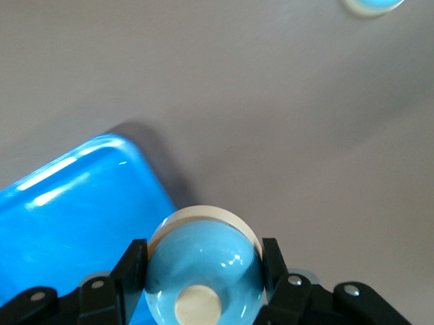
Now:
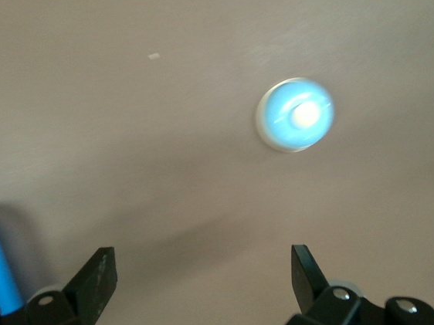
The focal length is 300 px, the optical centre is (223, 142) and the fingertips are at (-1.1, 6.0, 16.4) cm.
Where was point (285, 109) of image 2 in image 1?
out of view
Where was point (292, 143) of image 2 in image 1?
[382, 2]
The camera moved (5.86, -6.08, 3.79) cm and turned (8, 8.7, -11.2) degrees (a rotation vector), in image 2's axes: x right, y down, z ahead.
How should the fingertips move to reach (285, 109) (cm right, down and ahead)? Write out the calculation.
In image 1: out of view, so can't triangulate
Depth ≈ 24.3 cm
Right of the camera = (x - centre x) · depth / focal length = (285 - 223) · 24.3 / 300 = 5.0 cm
Down from the camera = (y - centre y) · depth / focal length = (109 - 142) · 24.3 / 300 = -2.7 cm
Offset = (right, down, depth) - fingertips = (5.0, -2.7, 24.3) - (-1.1, 6.0, 16.4) = (6.1, -8.7, 7.9) cm
Between the fingers? no
